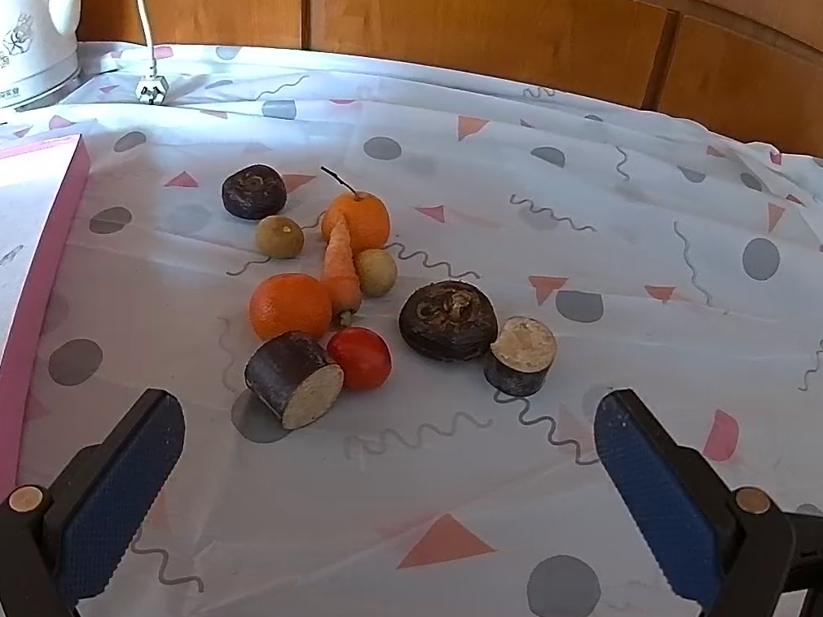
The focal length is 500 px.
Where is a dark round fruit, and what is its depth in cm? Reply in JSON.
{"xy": [252, 191], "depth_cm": 30.6}
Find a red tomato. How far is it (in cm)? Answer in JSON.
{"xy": [360, 350], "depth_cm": 21.5}
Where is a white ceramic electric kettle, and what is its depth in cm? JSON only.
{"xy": [16, 55], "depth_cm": 39.9}
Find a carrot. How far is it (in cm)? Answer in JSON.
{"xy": [338, 265], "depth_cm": 25.6}
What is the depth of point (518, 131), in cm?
39.4
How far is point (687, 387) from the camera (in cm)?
23.0
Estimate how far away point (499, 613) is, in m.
0.141
